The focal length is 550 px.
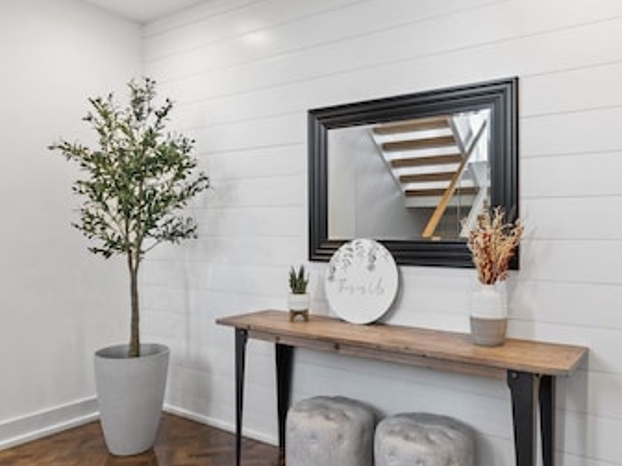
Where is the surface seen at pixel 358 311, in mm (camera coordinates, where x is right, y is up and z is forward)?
(251, -408, 2818)

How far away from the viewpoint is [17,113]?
11.3ft

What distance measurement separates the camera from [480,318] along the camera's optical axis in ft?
7.30

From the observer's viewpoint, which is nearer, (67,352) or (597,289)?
(597,289)

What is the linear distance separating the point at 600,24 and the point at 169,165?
233cm

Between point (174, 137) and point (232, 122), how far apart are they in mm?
529

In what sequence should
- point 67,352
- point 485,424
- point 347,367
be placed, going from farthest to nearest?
point 67,352, point 347,367, point 485,424

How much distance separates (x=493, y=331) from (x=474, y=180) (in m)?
0.73

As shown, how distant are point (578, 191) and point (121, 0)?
10.1 feet

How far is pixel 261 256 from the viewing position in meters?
3.37

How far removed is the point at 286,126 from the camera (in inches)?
128

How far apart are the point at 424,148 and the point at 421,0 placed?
0.74m

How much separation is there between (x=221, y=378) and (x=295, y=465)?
3.82 feet

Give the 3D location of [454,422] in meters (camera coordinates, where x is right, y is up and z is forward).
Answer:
(0.67, -0.88, 2.48)

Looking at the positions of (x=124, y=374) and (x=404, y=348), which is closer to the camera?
(x=404, y=348)

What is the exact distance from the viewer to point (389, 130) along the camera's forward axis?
2816 millimetres

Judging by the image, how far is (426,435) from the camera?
2284mm

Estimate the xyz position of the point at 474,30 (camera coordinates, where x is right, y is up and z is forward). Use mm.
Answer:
(771, 944, 2537)

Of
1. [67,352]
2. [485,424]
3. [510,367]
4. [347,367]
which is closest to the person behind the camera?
[510,367]

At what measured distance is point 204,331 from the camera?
369 centimetres

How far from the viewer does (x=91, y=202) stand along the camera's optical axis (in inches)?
146

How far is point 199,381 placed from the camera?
3.73m

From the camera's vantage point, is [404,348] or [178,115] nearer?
[404,348]
